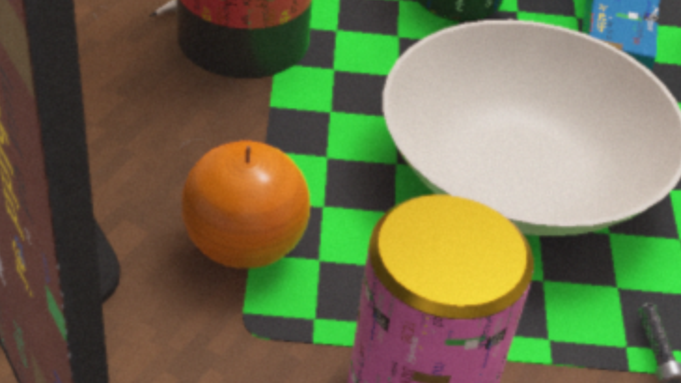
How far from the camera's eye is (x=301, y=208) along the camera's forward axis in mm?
627

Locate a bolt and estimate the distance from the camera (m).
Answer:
(661, 350), 0.623 m

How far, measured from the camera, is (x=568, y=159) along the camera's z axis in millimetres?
734

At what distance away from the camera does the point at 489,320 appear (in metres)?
0.509

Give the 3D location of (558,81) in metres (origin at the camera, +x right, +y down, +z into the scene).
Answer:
(0.139, -0.070, 0.760)

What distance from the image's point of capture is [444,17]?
82.6 cm

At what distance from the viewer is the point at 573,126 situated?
0.751 metres

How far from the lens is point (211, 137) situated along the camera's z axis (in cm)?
72.8

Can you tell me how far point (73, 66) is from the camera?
0.263 metres

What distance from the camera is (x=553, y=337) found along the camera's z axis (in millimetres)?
638
